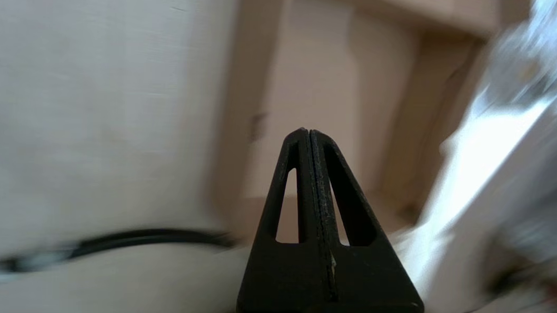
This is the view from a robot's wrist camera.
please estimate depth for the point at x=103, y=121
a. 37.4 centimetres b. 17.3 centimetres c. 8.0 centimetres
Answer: a
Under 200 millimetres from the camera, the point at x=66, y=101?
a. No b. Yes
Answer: a
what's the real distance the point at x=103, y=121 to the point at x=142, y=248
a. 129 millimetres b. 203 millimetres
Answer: b
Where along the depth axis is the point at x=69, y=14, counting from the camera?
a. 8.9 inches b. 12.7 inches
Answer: b
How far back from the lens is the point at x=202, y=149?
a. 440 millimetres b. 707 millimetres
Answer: a
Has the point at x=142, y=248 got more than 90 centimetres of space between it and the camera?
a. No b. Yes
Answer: a
